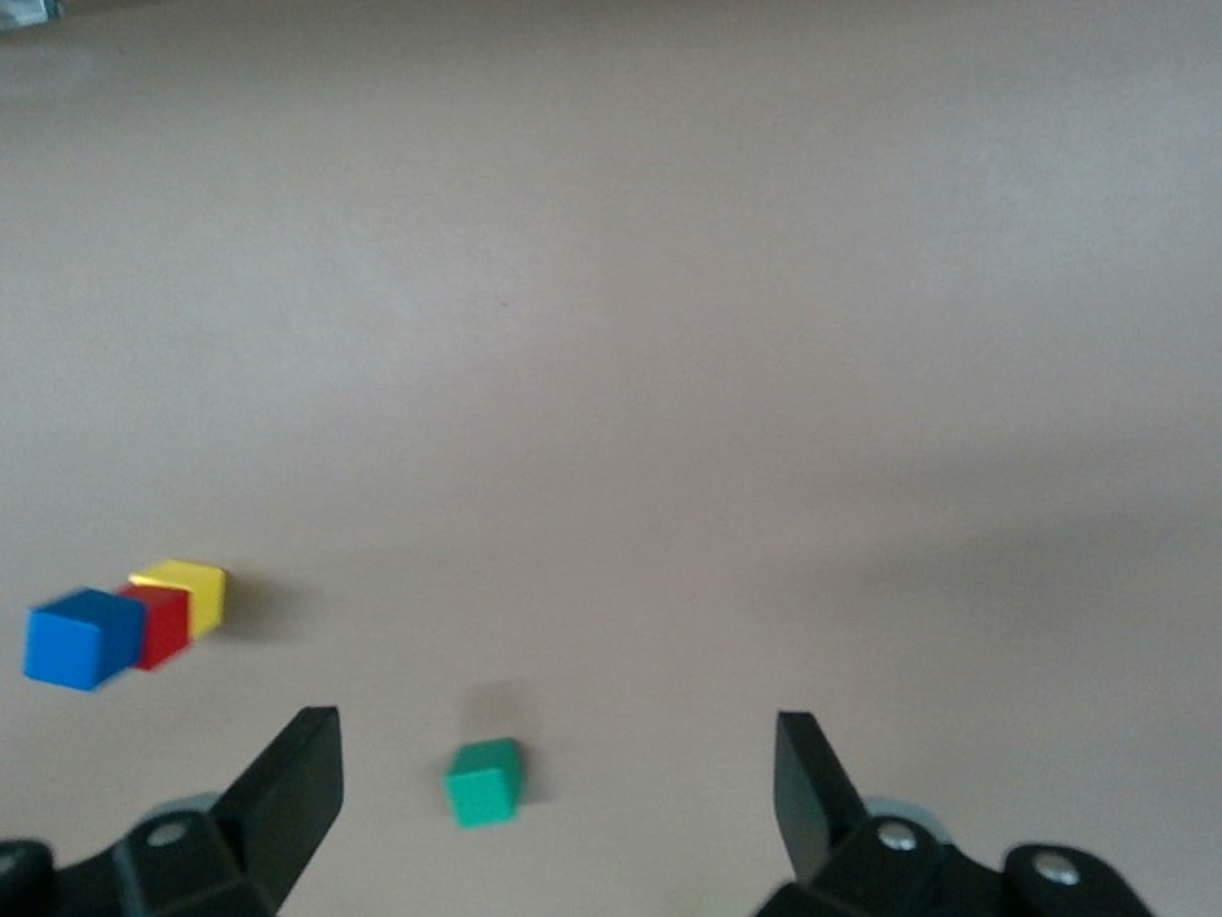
If a spotlight sweeping sideways lit the yellow cube at (x=201, y=581) first and then the green cube at (x=485, y=772), which way was it moving, right or left?
1) right
2) left
Answer: 1)
Would the claim 'the red cube at (x=167, y=606) sits to the left of the green cube at (x=485, y=772) from the camera's view' be accurate?
1) no
2) yes
Answer: 2)
If paint floods the photo upward from the bottom, does the green cube at (x=485, y=772) stay clear of it longer than the red cube at (x=167, y=606)?
1) yes
2) no
Answer: 2)
To set a cup down right next to the yellow cube at (x=201, y=581), which side of the image should it go on, left or right?
1) left
2) right
Answer: 1)
